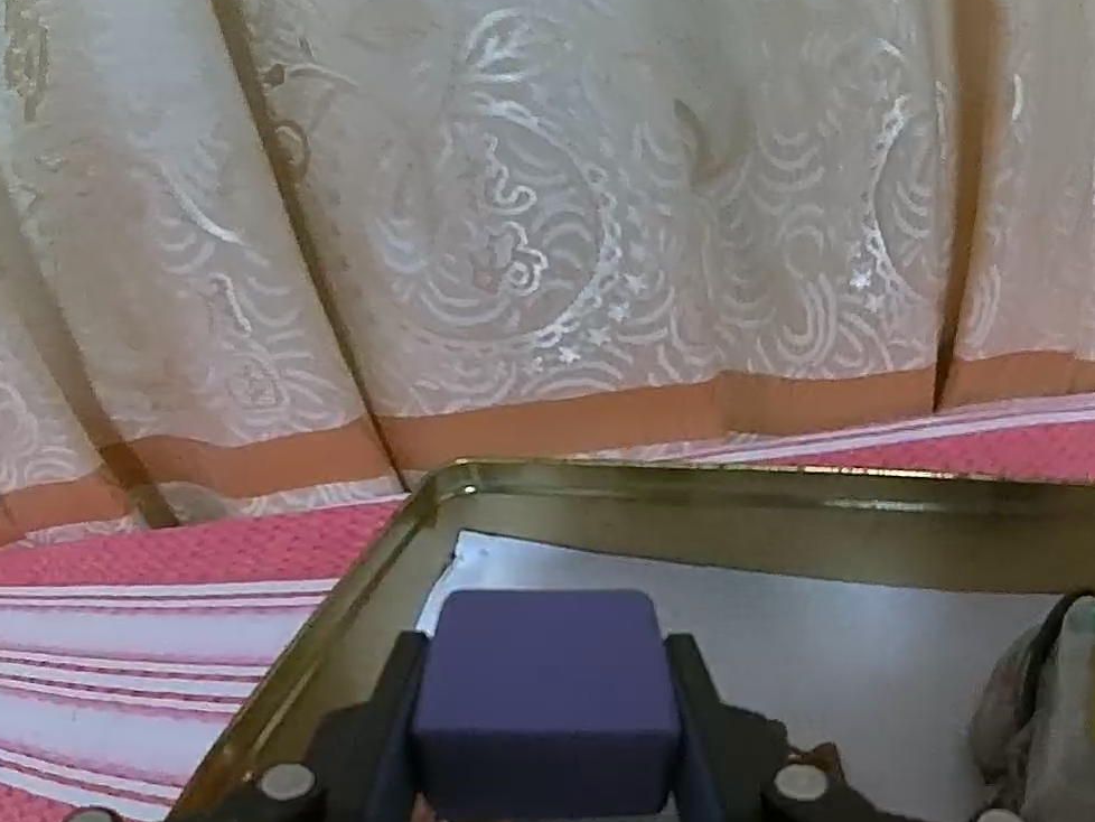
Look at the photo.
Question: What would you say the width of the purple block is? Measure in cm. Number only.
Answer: 3.9

